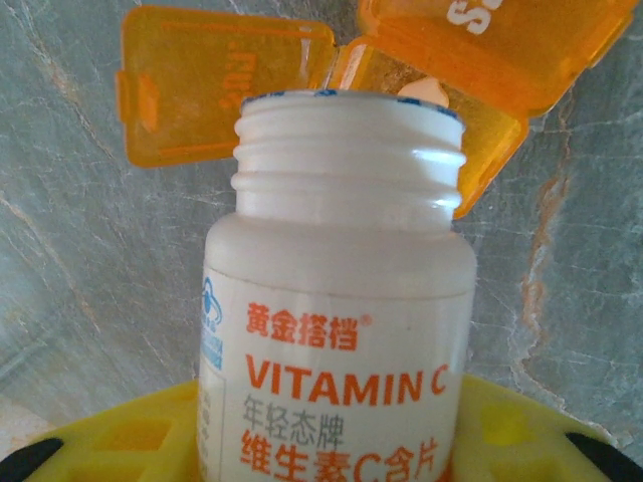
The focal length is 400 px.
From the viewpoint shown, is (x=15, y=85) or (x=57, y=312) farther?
(x=57, y=312)

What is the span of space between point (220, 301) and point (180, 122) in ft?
0.11

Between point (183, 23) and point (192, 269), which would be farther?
point (192, 269)

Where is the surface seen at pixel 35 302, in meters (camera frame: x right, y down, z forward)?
(-0.210, 0.046, 0.293)

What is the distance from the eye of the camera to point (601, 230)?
0.324 ft

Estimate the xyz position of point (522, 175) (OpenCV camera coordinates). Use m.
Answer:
(0.052, -0.017, 0.099)

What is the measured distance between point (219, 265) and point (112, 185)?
13.4 cm

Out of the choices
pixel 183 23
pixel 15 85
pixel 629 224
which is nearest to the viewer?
pixel 183 23

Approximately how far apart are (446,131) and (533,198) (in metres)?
0.05

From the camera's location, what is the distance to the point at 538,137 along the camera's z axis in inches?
3.63

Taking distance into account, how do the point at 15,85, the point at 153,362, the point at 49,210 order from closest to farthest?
1. the point at 15,85
2. the point at 49,210
3. the point at 153,362

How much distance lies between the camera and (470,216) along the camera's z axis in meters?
0.11

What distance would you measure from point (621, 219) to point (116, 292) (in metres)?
0.23

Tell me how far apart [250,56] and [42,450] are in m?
0.07

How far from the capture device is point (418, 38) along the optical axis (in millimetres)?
69

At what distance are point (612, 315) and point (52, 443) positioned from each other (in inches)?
5.35

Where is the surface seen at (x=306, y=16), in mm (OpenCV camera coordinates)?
(-2, -56, 97)

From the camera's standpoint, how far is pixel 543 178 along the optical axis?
97mm

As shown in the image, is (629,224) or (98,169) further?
(98,169)

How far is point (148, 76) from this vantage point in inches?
2.44

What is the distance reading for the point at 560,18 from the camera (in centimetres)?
6.0

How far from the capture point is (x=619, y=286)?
10.5 centimetres

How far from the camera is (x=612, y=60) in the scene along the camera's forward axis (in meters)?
0.08
